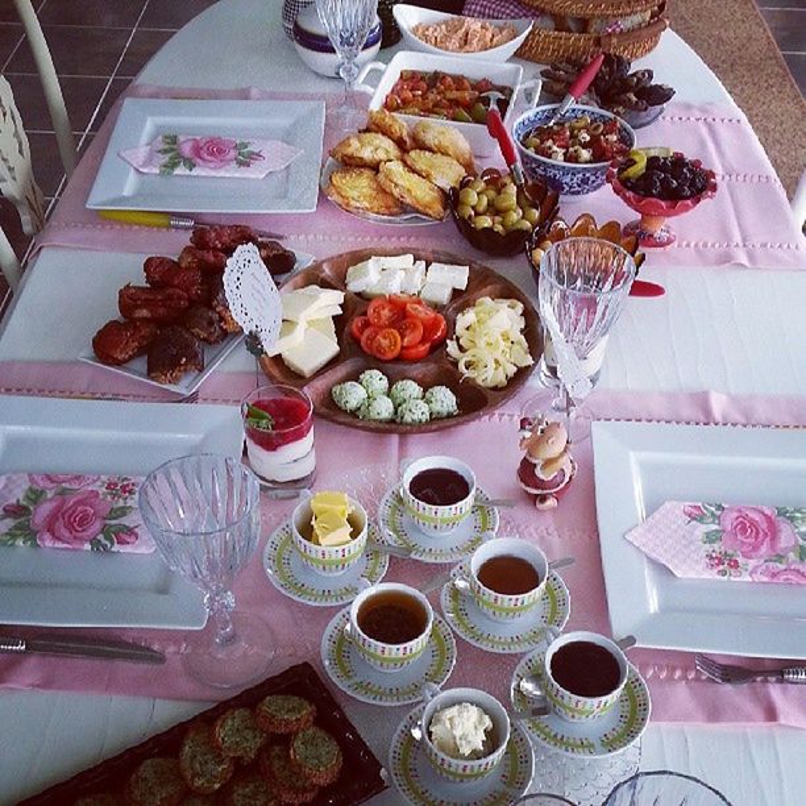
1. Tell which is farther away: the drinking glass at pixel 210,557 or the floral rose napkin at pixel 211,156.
The floral rose napkin.
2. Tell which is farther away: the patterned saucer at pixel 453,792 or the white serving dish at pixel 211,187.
The white serving dish.
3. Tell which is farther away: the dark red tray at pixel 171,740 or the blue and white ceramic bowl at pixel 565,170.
The blue and white ceramic bowl.
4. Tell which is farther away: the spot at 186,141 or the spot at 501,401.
The spot at 186,141.
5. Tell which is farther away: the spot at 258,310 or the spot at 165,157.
The spot at 165,157.
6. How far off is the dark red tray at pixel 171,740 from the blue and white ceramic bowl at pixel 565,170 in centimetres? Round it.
84 cm.
